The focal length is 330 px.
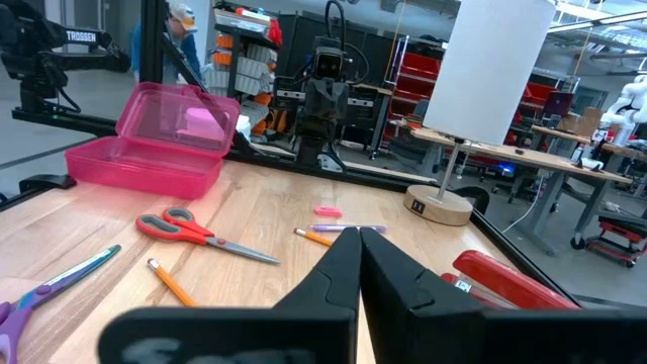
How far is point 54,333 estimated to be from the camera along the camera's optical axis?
25.6 cm

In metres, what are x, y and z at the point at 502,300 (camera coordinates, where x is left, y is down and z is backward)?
(-0.214, 0.140, -0.388)

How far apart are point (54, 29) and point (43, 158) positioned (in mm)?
2528

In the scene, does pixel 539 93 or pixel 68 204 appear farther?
pixel 539 93

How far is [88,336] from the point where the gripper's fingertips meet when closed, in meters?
0.271

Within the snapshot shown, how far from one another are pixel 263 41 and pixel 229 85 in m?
0.447

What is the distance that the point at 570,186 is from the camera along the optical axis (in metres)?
3.104

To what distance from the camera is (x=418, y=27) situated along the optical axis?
14.842ft

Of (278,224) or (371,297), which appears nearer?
(371,297)

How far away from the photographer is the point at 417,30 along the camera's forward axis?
4524 mm

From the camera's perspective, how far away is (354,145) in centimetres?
469.3

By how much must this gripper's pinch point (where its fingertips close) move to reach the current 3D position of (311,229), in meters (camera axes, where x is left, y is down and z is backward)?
(0.030, 0.053, -0.405)

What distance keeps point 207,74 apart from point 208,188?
2420 mm

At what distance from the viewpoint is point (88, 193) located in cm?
47.0

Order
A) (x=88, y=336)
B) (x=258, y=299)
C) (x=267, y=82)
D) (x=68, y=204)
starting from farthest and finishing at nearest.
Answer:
(x=267, y=82)
(x=68, y=204)
(x=258, y=299)
(x=88, y=336)

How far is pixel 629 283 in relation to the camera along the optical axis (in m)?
2.556

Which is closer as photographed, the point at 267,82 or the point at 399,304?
the point at 399,304

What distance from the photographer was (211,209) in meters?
0.503

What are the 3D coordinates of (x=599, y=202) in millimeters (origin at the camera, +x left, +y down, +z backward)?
(-2465, 170, -2892)

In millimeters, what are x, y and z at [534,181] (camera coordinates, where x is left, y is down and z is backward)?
(-2504, -26, -3867)

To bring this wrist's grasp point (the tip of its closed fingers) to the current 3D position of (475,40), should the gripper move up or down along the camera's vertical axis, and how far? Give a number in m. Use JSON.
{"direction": "up", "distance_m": 0.267}

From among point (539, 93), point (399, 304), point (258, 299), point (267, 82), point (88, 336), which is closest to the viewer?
point (399, 304)

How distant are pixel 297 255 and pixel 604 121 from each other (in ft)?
11.227

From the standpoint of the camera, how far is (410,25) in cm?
452.0

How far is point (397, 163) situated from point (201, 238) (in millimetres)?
3811

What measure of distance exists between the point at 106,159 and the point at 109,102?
3906 millimetres

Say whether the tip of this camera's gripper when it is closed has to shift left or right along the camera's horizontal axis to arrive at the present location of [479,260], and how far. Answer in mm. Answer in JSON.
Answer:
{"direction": "right", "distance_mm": 179}
